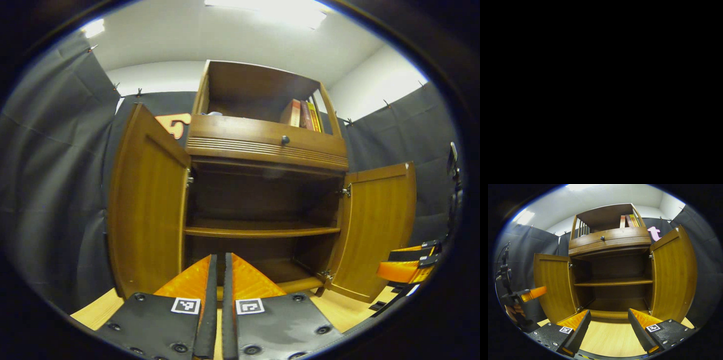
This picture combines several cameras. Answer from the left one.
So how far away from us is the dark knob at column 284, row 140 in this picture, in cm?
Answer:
45.9 cm.
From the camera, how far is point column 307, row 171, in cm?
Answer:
49.2 cm.
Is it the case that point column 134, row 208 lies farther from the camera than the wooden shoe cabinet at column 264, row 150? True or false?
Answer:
False.
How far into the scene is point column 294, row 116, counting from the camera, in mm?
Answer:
682 mm.
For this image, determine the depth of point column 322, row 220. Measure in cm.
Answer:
62.3 cm.
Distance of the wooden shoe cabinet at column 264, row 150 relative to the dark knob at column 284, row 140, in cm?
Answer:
7.2 cm.
